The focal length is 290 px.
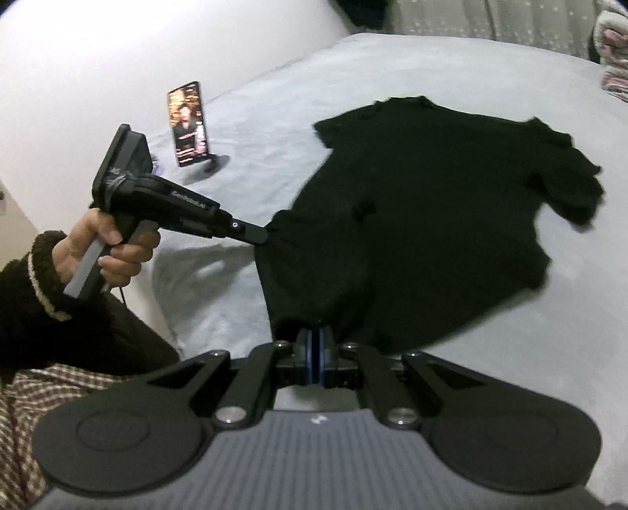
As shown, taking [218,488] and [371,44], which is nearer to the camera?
[218,488]

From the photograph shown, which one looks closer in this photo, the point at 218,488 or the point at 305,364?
the point at 218,488

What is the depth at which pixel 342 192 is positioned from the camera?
13.24 inches

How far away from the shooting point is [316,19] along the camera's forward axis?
5.938 ft

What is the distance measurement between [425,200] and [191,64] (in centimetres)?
177.3

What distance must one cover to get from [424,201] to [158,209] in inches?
10.55

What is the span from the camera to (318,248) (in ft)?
0.913

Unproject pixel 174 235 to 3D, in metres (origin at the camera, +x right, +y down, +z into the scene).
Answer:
(-0.211, -0.037, 0.398)

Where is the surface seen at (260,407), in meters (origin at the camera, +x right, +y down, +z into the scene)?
(-0.013, 0.035, 0.061)

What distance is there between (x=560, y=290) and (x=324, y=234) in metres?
0.230

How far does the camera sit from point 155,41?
1.122 meters

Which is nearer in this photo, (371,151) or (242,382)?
(242,382)

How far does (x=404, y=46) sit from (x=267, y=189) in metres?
1.135

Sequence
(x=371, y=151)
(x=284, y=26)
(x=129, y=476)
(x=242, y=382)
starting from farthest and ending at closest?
(x=284, y=26) > (x=371, y=151) > (x=242, y=382) > (x=129, y=476)

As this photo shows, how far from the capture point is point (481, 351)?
17.6 centimetres

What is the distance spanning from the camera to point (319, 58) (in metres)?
1.146

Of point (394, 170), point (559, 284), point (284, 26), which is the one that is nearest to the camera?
point (559, 284)

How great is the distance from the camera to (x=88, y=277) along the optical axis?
227 mm

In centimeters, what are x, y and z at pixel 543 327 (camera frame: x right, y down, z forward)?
(17.2, 5.1, 16.6)

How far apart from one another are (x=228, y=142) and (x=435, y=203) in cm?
50.3

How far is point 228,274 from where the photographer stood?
1.008 ft

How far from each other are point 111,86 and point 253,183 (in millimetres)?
1469

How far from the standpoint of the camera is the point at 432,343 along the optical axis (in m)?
0.193
